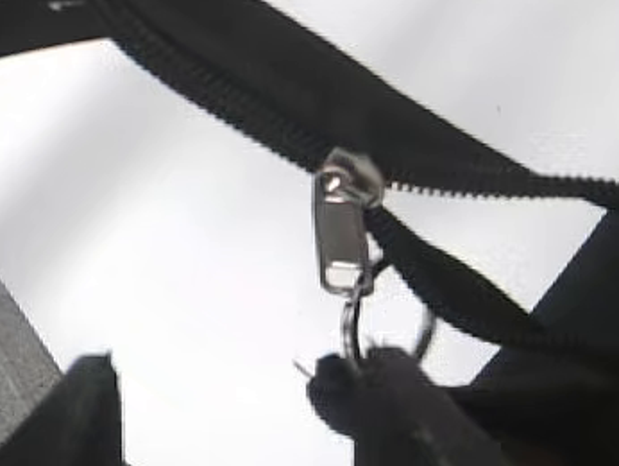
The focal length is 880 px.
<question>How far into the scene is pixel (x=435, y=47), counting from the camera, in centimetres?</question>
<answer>38.2 centimetres</answer>
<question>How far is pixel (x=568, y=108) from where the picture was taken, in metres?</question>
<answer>0.350 metres</answer>
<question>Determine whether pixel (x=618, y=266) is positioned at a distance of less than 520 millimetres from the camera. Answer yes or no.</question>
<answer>yes</answer>
